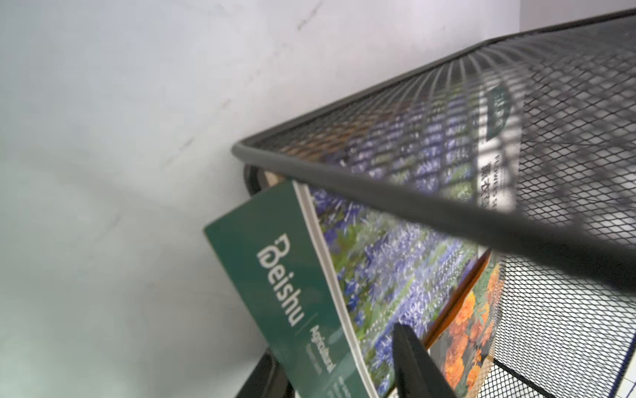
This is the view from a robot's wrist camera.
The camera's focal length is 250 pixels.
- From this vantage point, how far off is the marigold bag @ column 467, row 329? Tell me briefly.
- 176 mm.
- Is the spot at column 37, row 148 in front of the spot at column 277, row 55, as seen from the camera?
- yep
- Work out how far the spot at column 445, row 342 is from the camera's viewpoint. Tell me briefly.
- 153 mm.
